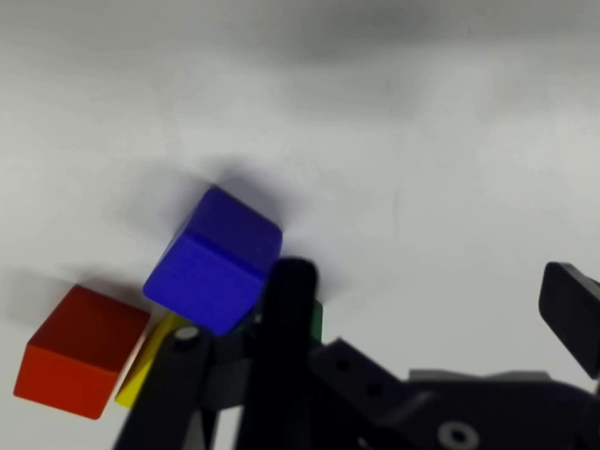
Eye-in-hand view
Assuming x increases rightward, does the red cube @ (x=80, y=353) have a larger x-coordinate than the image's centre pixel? No
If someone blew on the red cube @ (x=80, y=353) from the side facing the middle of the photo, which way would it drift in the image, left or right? Left
